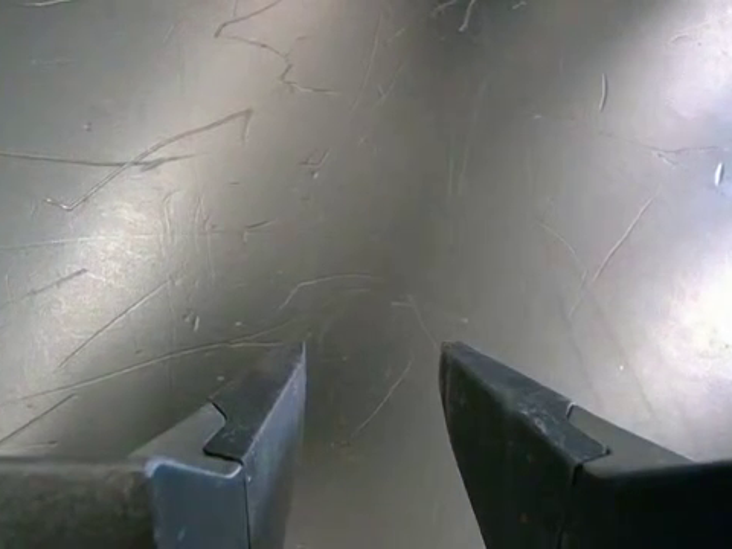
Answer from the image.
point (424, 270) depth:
17.4 cm.
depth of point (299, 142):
16.5 cm.
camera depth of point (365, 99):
17.5 cm.
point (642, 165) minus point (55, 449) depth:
8.4 cm.
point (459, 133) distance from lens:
18.6 cm.
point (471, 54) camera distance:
19.3 cm.
